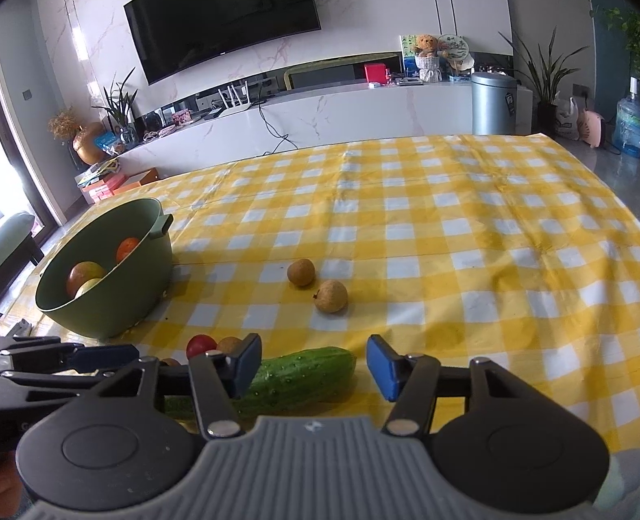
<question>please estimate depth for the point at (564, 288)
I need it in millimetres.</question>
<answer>212 millimetres</answer>
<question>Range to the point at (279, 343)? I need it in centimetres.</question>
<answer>23.9 centimetres</answer>
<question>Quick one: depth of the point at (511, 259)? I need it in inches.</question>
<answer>9.8 inches</answer>
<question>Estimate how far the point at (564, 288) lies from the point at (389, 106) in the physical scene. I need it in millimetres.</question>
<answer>1565 millimetres</answer>
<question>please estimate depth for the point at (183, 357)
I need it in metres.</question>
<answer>0.244 metres</answer>
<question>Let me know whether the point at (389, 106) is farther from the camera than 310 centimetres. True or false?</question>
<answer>false</answer>
